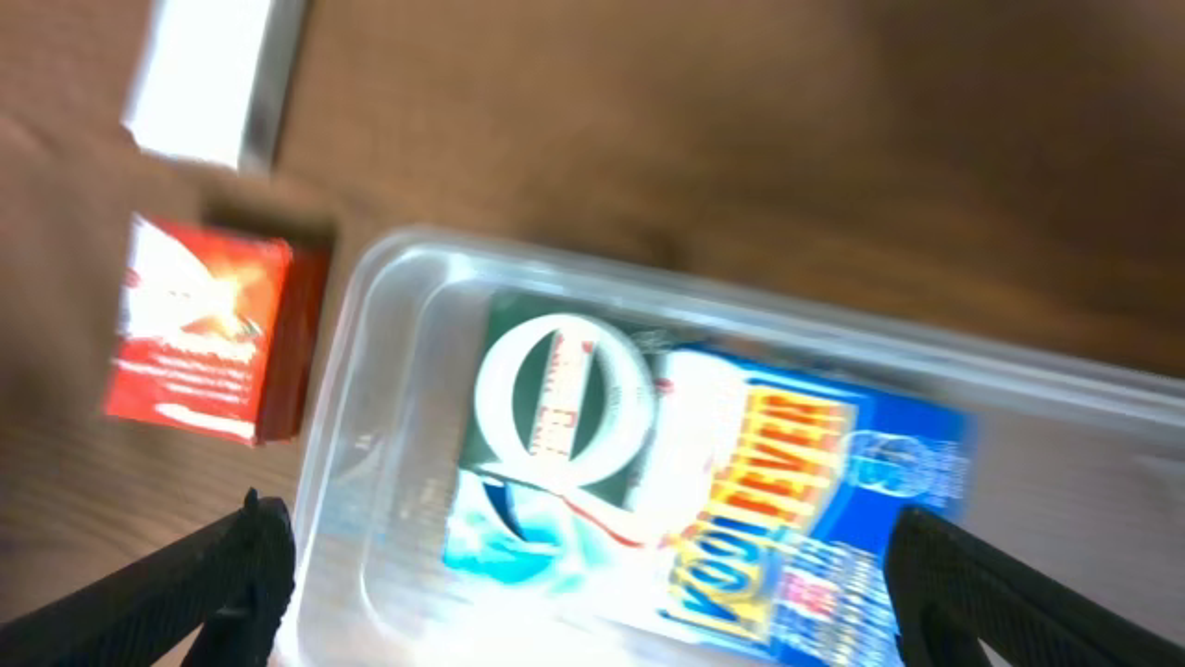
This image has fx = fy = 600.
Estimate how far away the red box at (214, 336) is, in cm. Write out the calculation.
Real size ~ 8.4 cm
Edge pixels: (198, 431), (232, 232)
Size in the image = sqrt((232 - 198)**2 + (431 - 232)**2) = 202 px
Depth = focal length * real size / size in the image = 600 * 8.4 / 202 = 25.0 cm
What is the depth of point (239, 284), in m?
0.247
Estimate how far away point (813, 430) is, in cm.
21.3
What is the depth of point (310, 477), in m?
0.272
